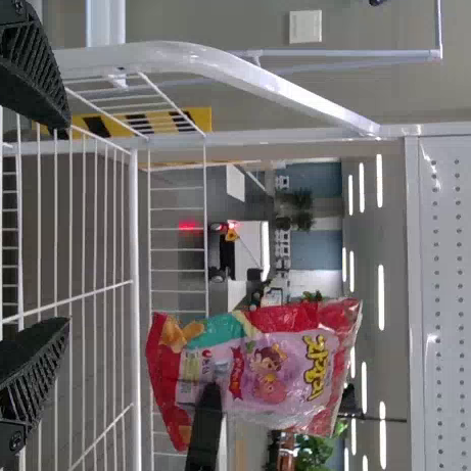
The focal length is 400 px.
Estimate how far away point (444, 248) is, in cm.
46.5
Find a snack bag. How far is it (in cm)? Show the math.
Position in the image: (276, 361)
Edge pixels: (151, 383), (347, 368)
Span in the image = √((347 − 151)² + (383 − 368)²) = 197 px
Real span ≈ 20.9 cm
Distance = focal length × real span ÷ span in the image = 400 × 20.9 ÷ 197 = 42.4 cm
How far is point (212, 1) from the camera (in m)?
1.57
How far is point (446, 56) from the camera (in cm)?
140.0
